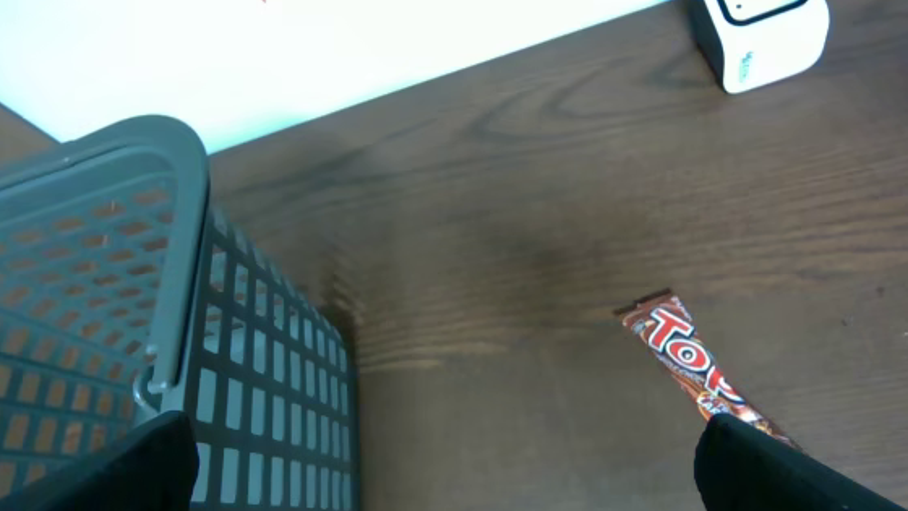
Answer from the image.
State the distance between the gripper fingertips and the grey perforated basket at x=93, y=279.
(A) 92.9 cm
(B) 43.0 cm
(C) 19.9 cm
-> (B)
